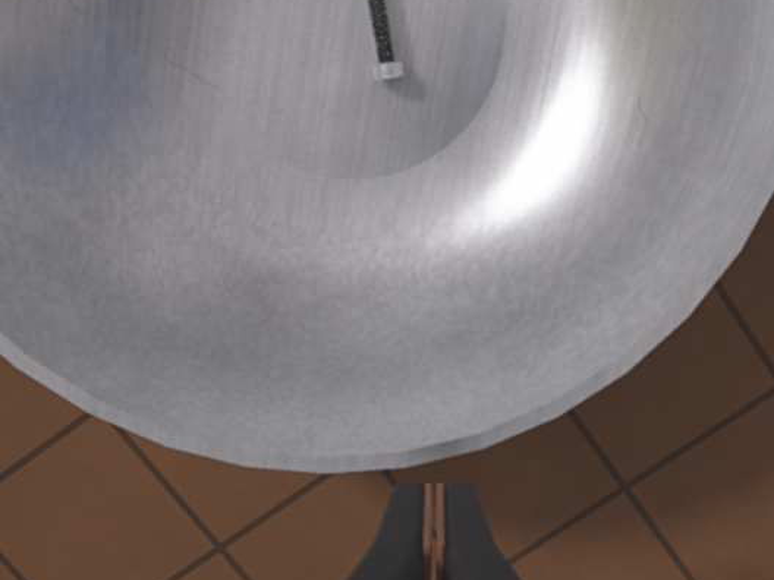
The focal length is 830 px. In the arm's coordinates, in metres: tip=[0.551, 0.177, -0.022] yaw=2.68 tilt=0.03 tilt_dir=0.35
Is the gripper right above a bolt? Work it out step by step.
Bolt: at (381, 30)
Going straight down, the gripper lands at: (440, 386)
Gap right in the picture ≈ -0.013 m
Gap up in the picture ≈ 0.080 m
Picture right, in the arm's axes = (cos(yaw), sin(yaw)) = (cos(2.68), sin(2.68)) = (-0.895, 0.445)
Picture up, in the arm's axes = (-sin(yaw), cos(yaw)) = (-0.445, -0.895)
Move = gap right × picture right + gap up × picture up = -0.013 × (-0.895, 0.445) + 0.080 × (-0.445, -0.895) = (-0.024, -0.077) m
New position = tip + move = (0.551, 0.177) + (-0.024, -0.077) = (0.527, 0.100) m
Distance to move = √((-0.024)² + (-0.077)²) = 0.081 m
Lined up (within 0.02 m)? 0.081 ≥ 0.02, so no
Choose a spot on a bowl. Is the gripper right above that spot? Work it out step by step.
Bowl: at (365, 210)
Going straight down, the gripper lands at: (440, 386)
Gap right in the picture ≈ -0.017 m
Gap up in the picture ≈ 0.042 m
Picture right, in the arm's axes = (cos(yaw), sin(yaw)) = (cos(2.68), sin(2.68)) = (-0.895, 0.445)
Picture up, in the arm's axes = (-sin(yaw), cos(yaw)) = (-0.445, -0.895)
Move = gap right × picture right + gap up × picture up = -0.017 × (-0.895, 0.445) + 0.042 × (-0.445, -0.895) = (-0.003, -0.045) m
New position = tip + move = (0.551, 0.177) + (-0.003, -0.045) = (0.548, 0.132) m
Distance to move = √((-0.003)² + (-0.045)²) = 0.045 m
Lined up (within 0.02 m)? 0.045 ≥ 0.02, so no
